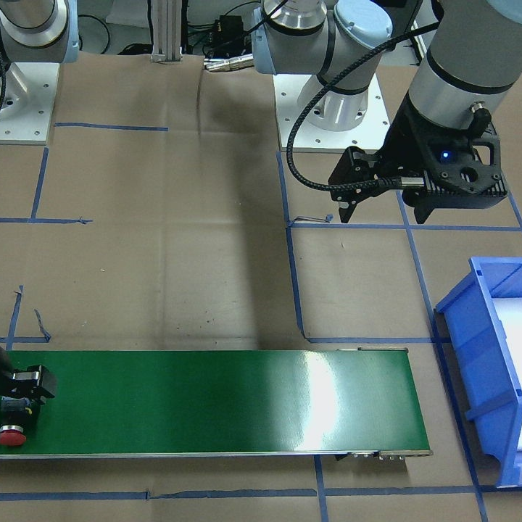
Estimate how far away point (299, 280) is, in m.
0.930
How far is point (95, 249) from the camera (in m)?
0.940
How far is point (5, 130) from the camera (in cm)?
105.3
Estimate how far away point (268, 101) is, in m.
1.142
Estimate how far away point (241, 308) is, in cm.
89.5
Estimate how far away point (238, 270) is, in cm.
93.4
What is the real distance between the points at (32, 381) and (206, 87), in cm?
78.5
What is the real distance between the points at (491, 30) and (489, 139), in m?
0.104
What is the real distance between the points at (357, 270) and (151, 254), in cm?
38.7
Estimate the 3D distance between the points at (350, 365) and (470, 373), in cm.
21.1
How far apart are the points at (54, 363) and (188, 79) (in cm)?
72.2
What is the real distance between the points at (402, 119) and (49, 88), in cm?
87.9
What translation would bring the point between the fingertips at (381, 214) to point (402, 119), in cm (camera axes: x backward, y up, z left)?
13.2, 7.6, 2.7
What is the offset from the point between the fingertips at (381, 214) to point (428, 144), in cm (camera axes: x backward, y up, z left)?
16.2, 4.5, 1.7
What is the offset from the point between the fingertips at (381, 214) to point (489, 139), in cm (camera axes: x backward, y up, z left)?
16.1, 5.0, -3.7
